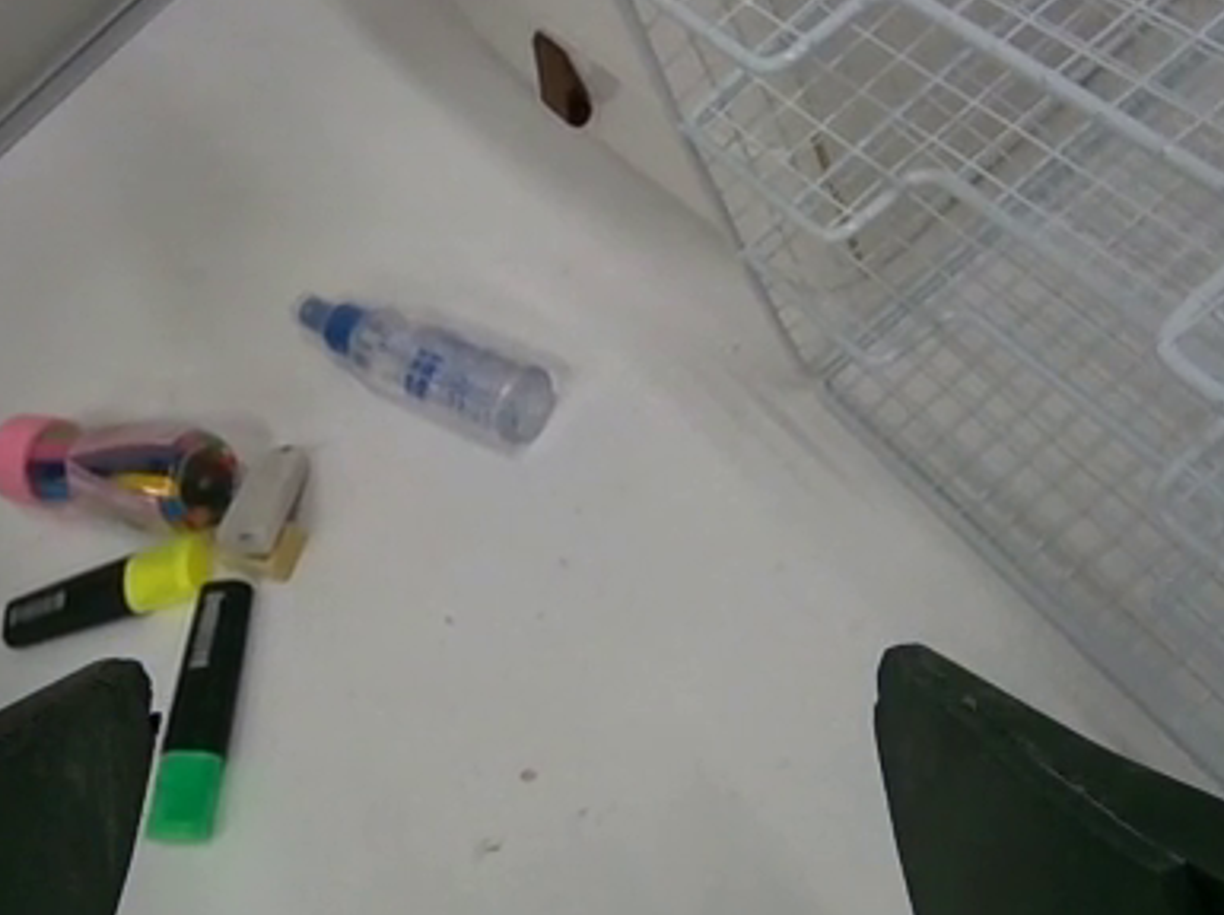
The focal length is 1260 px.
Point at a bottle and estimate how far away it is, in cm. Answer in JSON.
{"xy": [491, 395], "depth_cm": 48.6}
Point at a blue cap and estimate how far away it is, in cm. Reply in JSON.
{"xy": [329, 319], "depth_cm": 52.8}
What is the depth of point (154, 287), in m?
0.621
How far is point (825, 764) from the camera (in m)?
0.391
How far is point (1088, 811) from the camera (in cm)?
9.2
